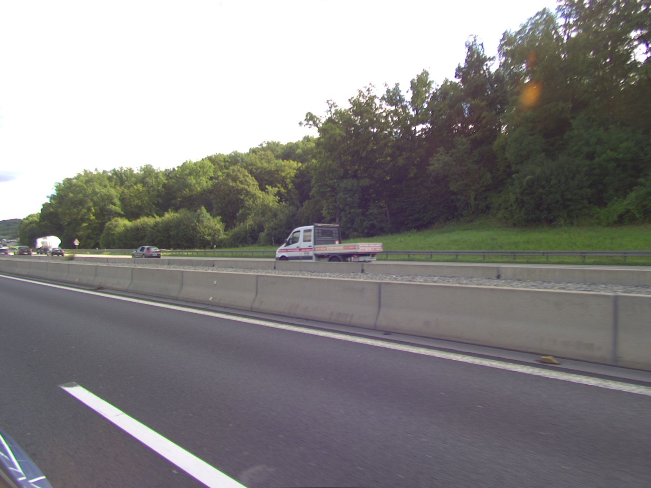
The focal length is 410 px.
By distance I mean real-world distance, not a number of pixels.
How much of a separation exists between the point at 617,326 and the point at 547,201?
119 feet

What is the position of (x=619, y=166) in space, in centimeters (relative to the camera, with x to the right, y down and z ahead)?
(2843, -731, 3922)

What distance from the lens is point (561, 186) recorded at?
36.6 metres

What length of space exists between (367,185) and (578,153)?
2359 cm

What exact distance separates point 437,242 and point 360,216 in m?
18.0

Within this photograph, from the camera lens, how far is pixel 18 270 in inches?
1005

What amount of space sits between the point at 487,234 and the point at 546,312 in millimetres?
35837

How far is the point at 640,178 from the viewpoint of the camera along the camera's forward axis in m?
35.7

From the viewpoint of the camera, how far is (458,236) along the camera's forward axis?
129 feet

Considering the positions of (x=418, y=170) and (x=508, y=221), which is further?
(x=418, y=170)

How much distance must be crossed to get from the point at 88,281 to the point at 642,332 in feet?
60.1

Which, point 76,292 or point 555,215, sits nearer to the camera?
point 76,292

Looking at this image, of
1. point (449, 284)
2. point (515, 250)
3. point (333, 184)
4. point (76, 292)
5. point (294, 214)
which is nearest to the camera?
point (449, 284)

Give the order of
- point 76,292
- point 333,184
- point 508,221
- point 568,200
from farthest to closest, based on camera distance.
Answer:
point 333,184 → point 508,221 → point 568,200 → point 76,292

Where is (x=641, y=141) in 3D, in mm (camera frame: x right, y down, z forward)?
(28648, -9031, 36702)

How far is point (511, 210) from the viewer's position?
43941 millimetres

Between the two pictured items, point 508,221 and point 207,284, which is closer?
point 207,284

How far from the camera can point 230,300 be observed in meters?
10.1

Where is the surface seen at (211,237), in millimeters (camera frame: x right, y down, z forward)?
(-19389, -1099, 69229)

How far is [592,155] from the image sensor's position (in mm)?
39066

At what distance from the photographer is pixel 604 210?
36146 mm

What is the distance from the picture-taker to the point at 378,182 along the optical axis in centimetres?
5672

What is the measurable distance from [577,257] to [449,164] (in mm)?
22379
